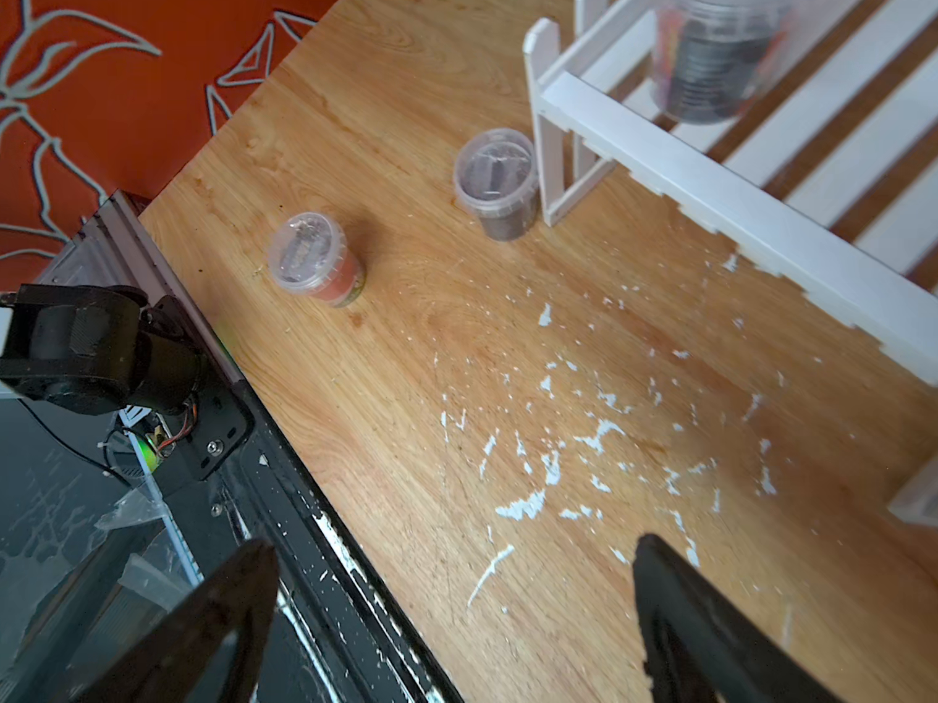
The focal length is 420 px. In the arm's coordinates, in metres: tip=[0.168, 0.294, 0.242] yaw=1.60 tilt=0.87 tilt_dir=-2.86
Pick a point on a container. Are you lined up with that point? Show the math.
Container: pixel (494, 176)
Where the gripper would land if lowered straight down: (540, 517)
Error right in the picture ≈ -0.014 m
Error up in the picture ≈ 0.232 m
Picture right, in the arm's axes = (cos(yaw), sin(yaw)) = (cos(1.60), sin(1.60)) = (-0.029, 1.000)
Picture up, in the arm's axes = (-sin(yaw), cos(yaw)) = (-1.000, -0.029)
Move = error right × picture right + error up × picture up = -0.014 × (-0.029, 1.000) + 0.232 × (-1.000, -0.029) = (-0.232, -0.021) m
New position = tip + move = (0.168, 0.294) + (-0.232, -0.021) = (-0.064, 0.273) m
Length of the move = √((-0.232)² + (-0.021)²) = 0.233 m
Lined up (within 0.02 m)? 0.233 ≥ 0.02, so no
